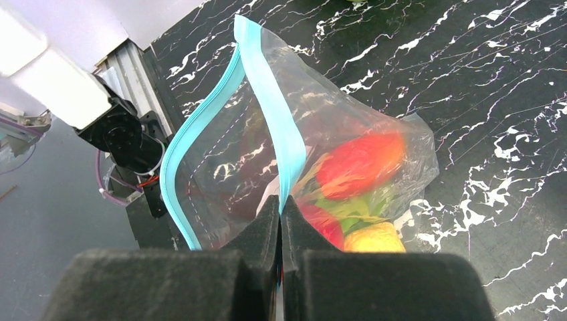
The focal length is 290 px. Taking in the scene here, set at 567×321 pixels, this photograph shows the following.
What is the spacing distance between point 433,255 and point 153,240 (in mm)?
463

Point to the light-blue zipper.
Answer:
[271, 128]

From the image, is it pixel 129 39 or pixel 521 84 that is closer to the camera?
pixel 521 84

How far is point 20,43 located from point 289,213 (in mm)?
324

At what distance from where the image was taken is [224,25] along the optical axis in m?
0.553

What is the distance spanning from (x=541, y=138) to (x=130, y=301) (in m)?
0.418

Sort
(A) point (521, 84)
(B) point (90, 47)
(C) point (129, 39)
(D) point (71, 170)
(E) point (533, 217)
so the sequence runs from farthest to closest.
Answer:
(C) point (129, 39) > (B) point (90, 47) > (D) point (71, 170) > (A) point (521, 84) > (E) point (533, 217)

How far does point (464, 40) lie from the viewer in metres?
0.386

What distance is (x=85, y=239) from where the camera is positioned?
0.477 m

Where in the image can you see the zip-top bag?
[347,128]

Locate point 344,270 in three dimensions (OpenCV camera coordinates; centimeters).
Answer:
(0.7, 1.2, 3.3)

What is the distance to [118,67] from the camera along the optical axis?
0.620 m

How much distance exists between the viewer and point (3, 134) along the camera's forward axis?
23.67 inches

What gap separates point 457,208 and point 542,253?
0.081 metres

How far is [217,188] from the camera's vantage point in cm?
41.9

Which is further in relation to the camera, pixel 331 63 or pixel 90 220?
pixel 90 220

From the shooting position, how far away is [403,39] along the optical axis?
417 millimetres

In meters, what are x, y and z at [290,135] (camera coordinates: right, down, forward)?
(0.003, -0.012, 0.122)

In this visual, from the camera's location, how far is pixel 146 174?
45.5 cm
